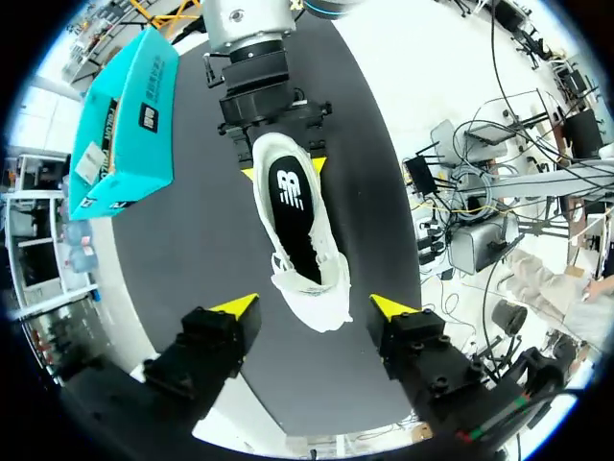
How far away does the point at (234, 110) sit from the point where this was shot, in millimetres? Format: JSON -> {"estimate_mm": 150}
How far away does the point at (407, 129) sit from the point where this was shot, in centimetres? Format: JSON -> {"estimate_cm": 100.9}
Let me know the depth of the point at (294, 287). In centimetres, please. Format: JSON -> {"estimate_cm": 24.2}
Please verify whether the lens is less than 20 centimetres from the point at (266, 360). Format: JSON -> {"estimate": false}
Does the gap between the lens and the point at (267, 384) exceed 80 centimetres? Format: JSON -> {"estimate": false}
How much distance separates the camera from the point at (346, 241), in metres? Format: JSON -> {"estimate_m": 0.320}
